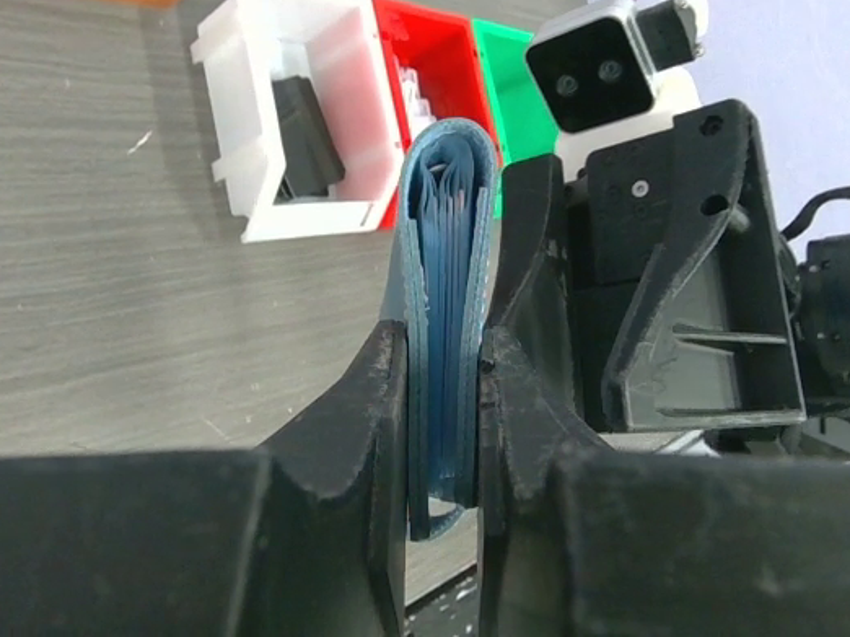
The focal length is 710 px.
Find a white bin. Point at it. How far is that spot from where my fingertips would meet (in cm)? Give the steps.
Where the fingertips would meet: pixel (439, 335), depth: about 14.9 cm
White bin: pixel (295, 26), depth: about 56.0 cm
Forward = object depth - fingertip depth = 56.0 - 14.9 = 41.1 cm
Right of the fingertips: about -12.1 cm
Down from the fingertips: about -19.6 cm
Total distance = sqrt(forward^2 + right^2 + down^2) = sqrt(41.1^2 + (-12.1)^2 + (-19.6)^2) = 47.1 cm
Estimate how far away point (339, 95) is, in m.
0.569
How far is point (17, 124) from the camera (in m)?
0.419
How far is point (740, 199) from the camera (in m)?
0.217
